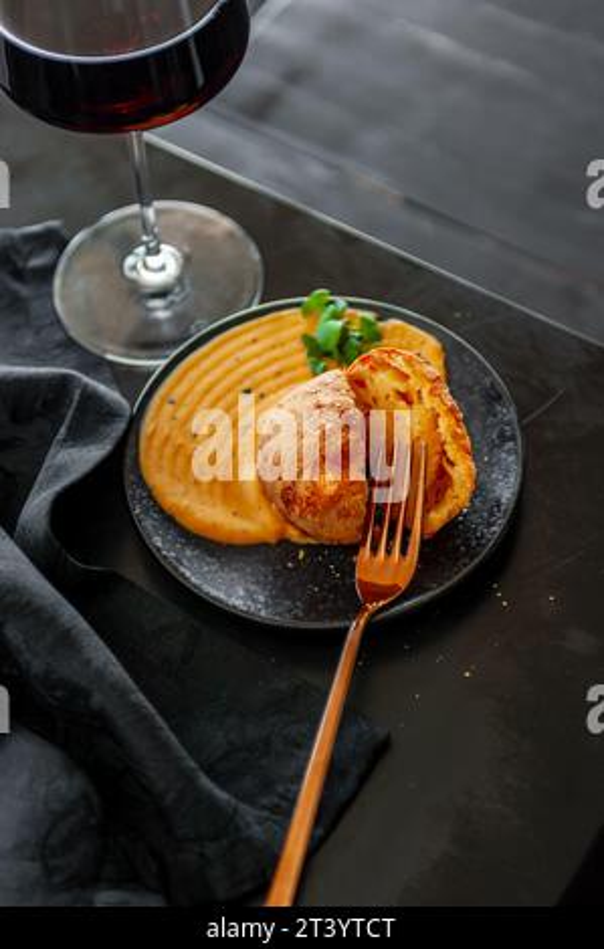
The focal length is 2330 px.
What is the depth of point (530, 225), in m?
1.105
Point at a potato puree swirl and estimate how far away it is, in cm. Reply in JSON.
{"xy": [221, 386], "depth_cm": 100.6}
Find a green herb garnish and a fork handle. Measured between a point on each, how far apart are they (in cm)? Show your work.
Green herb garnish: at (338, 332), depth ≈ 99.4 cm
Fork handle: at (316, 774), depth ≈ 87.3 cm
Offset across the image ≈ 17.4 cm
Depth offset = 99.4 - 87.3 = 12.1 cm
Distance = √(offset across the image² + depth offset²) = √(17.4² + 12.1²) = 21.2 cm
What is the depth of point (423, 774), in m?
0.910
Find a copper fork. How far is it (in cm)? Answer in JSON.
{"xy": [374, 596], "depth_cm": 93.0}
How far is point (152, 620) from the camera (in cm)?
94.9
